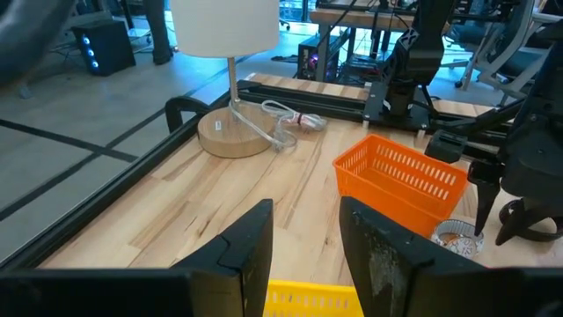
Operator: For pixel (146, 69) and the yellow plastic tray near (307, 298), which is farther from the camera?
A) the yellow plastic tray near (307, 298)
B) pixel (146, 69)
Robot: B
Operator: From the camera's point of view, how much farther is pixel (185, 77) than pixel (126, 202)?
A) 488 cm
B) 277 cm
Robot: B
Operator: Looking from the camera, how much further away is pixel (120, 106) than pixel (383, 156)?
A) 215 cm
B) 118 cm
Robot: A
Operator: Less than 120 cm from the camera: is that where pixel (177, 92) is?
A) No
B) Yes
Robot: A
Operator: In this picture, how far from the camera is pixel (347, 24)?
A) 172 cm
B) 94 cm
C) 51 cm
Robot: A
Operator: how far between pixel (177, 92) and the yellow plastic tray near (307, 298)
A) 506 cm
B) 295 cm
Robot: B
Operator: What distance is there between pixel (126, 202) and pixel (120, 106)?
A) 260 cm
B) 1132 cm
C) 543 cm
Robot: A
